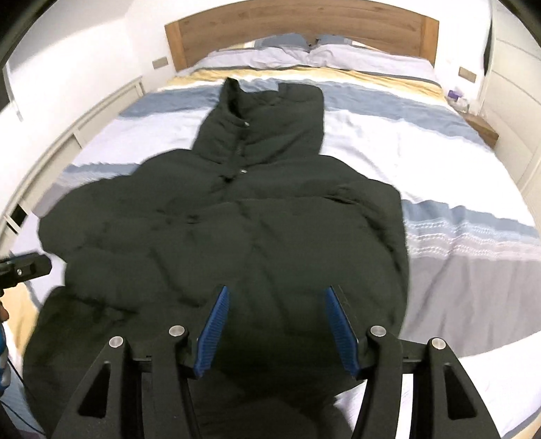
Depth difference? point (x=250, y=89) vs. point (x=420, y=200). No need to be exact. 17 inches
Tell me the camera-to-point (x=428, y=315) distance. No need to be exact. 8 inches
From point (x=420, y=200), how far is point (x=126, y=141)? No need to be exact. 35 inches
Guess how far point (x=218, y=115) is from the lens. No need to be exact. 16 inches
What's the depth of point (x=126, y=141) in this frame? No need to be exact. 24 inches
